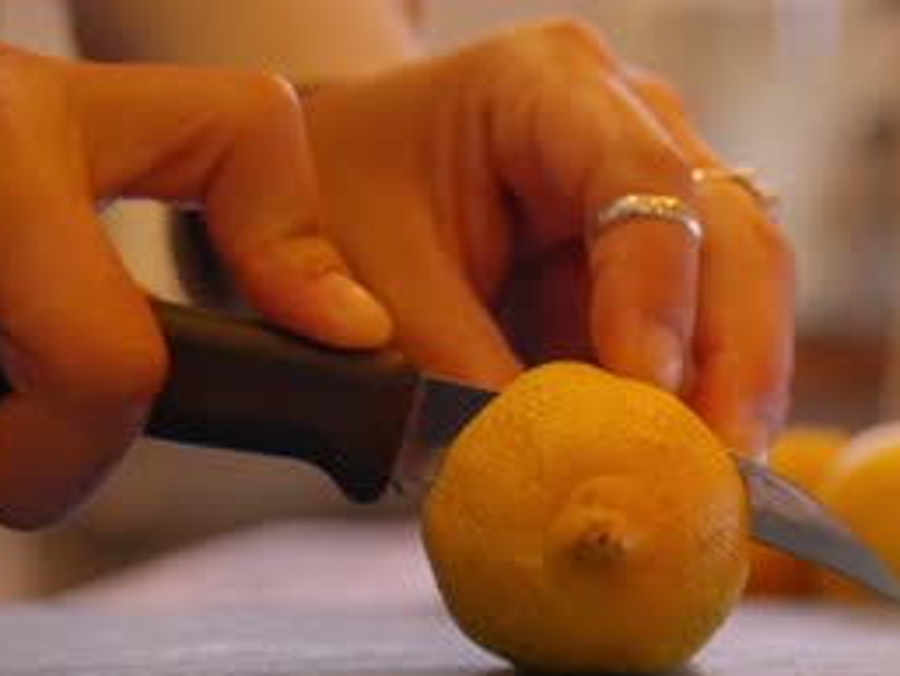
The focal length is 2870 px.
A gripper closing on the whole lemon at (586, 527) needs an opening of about 5.6 centimetres.
